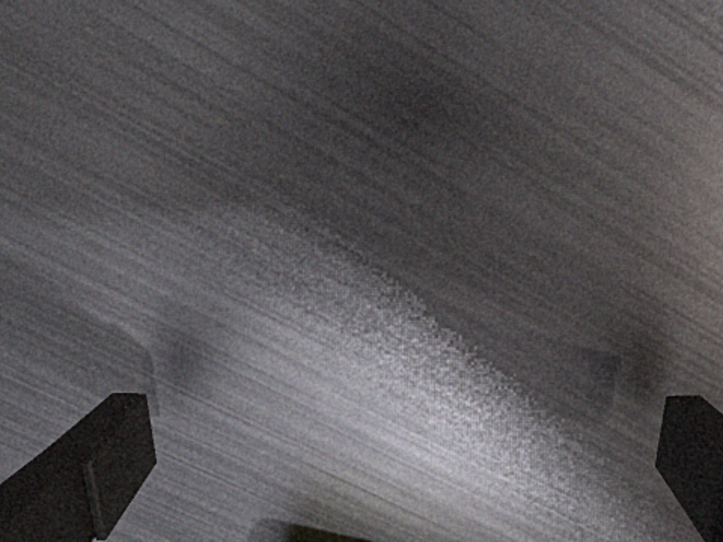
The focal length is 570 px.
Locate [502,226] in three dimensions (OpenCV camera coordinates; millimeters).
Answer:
(23, -7, 92)

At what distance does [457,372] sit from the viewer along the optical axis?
0.103m

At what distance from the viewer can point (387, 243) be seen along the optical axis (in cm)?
9.5

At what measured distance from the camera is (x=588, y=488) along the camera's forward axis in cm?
11.0

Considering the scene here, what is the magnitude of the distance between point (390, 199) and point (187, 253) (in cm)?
3.6

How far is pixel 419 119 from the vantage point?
0.088 m

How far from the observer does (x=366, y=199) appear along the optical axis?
9.3cm

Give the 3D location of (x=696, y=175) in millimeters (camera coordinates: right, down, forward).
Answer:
(53, -15, 87)

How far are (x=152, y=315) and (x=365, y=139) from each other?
4.9cm

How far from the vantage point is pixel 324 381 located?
10.5 centimetres

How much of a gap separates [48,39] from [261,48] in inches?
1.25

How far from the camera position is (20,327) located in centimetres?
10.6

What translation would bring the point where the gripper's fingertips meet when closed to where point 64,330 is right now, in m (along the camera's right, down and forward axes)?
(-0.060, -0.016, 0.008)

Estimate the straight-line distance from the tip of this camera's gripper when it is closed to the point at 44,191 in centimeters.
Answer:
7.1

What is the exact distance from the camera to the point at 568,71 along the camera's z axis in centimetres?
8.3

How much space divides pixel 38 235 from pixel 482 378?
80mm

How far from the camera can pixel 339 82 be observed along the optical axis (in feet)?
0.285

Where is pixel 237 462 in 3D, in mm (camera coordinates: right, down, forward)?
(-24, 37, 114)

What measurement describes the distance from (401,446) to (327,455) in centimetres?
1.4
